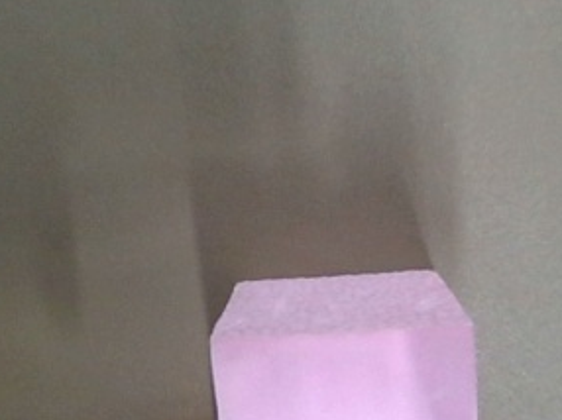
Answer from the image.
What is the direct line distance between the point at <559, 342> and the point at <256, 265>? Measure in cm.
Roughly 9.4 cm
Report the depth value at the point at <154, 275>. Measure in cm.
Roughly 22.7 cm
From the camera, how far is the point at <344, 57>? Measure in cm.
Roughly 21.6 cm
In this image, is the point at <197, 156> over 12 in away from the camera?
No
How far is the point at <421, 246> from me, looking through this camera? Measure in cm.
Roughly 22.2 cm
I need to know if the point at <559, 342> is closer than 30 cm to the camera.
Yes
